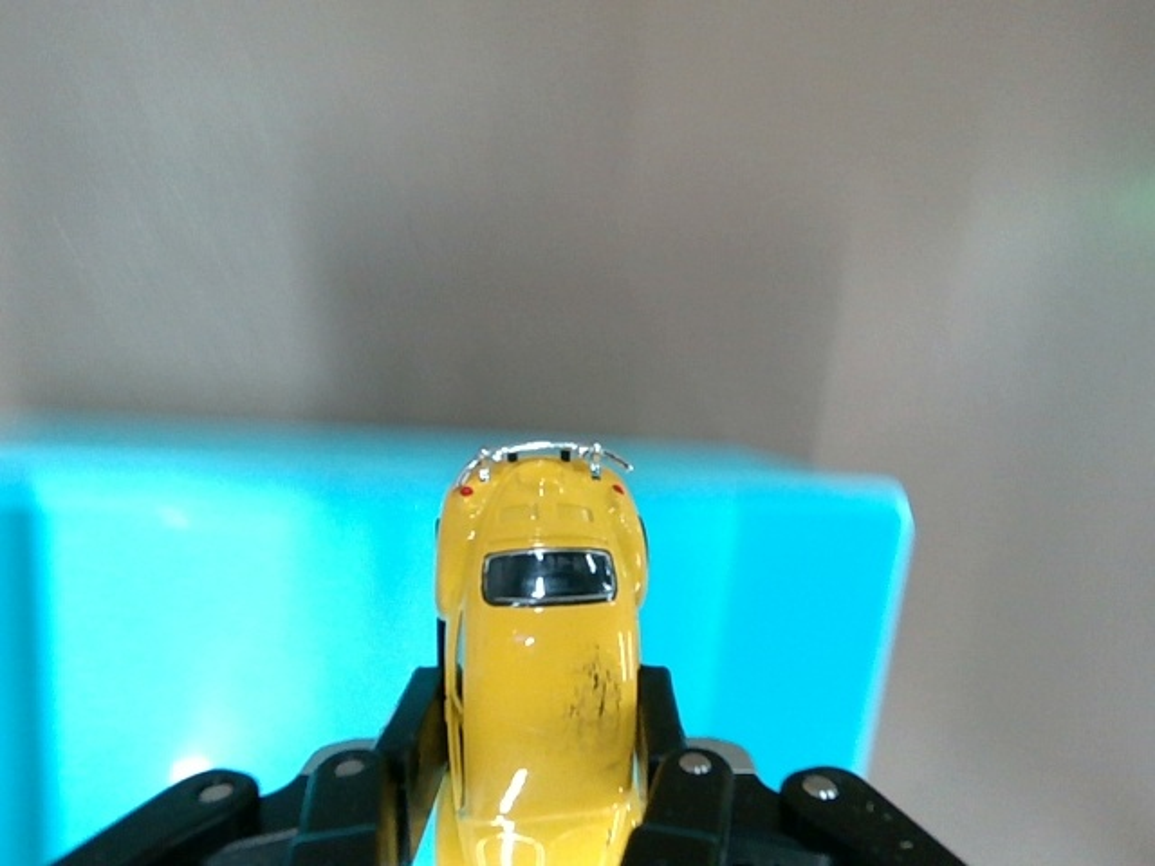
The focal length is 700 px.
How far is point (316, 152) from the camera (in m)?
0.257
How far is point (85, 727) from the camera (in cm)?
27.1
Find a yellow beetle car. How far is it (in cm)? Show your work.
Position in the image: (538, 527)
Edge pixels: (443, 654), (637, 654)
Size in the image = 637 - 443 = 194 px
Real size ~ 4.1 cm
Depth = focal length * real size / size in the image = 700 * 4.1 / 194 = 14.8 cm
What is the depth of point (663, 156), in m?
0.300
